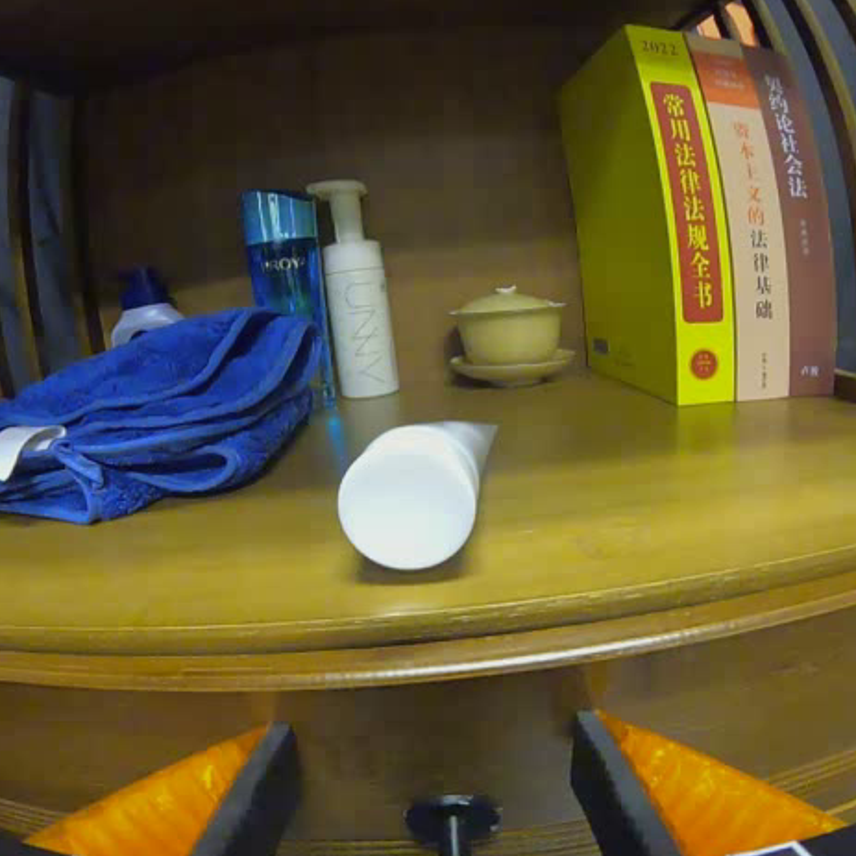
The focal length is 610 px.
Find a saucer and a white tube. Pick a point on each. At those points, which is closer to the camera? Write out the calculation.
Saucer: at (511, 372), depth ≈ 41.6 cm
White tube: at (415, 492), depth ≈ 16.8 cm
Comparison: 16.8 < 41.6
Closer to the camera: white tube
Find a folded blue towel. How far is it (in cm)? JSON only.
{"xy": [146, 415], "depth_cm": 25.0}
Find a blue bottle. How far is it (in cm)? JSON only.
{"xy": [280, 263], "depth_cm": 39.3}
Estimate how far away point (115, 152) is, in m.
0.408
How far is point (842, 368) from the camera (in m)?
0.337
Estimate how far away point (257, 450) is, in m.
0.275
